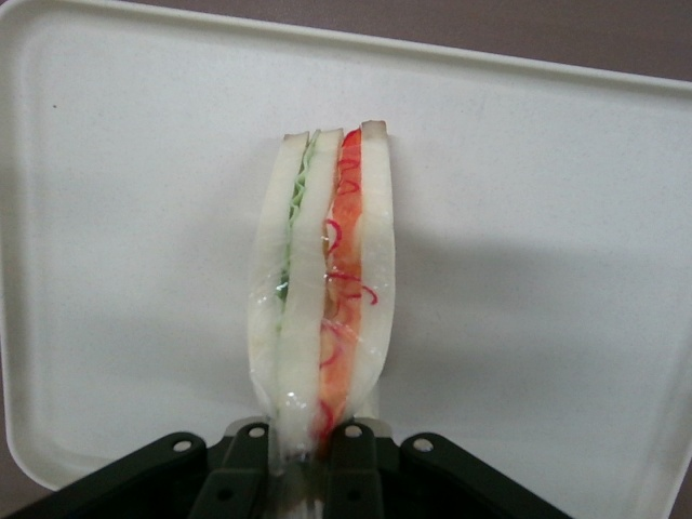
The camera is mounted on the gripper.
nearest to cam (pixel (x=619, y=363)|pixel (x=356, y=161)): pixel (x=356, y=161)
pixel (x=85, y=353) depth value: 23.9 centimetres
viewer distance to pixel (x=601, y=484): 24.6 centimetres
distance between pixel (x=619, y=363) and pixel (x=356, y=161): 18.5 centimetres
